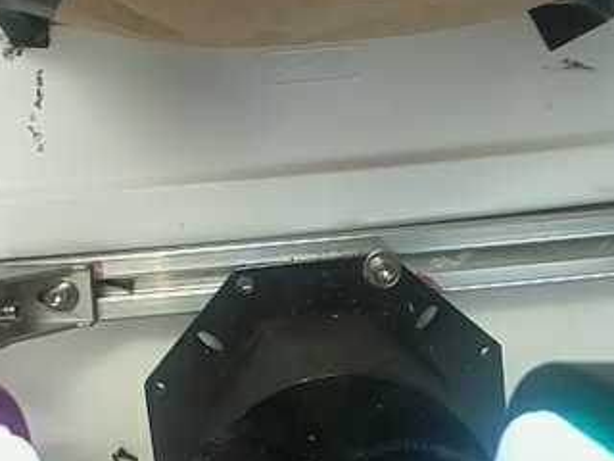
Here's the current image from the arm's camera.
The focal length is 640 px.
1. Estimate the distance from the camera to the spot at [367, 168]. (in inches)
The camera is 10.9in from the spot at [367, 168].
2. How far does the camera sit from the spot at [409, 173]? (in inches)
About 10.9in from the camera.
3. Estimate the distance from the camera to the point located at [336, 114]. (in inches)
Roughly 10.7in from the viewpoint.
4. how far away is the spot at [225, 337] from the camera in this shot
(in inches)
Maybe 10.7in.
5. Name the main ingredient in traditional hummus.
Chickpeas
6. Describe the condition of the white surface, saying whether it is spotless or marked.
The white surface is marked, with some dark smudges and scribbles on it.
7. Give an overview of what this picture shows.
A silver metal rail runs across a white surface, with a black angular plate mounted on it near the middle. A metal bracket is attached at the left, and something brown with black pieces beside it is at the top. Bright, glowing shapes appear in the bottom corners.
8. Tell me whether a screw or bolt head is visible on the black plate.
Yes, a shiny round bolt head is visible at the plate's top edge.
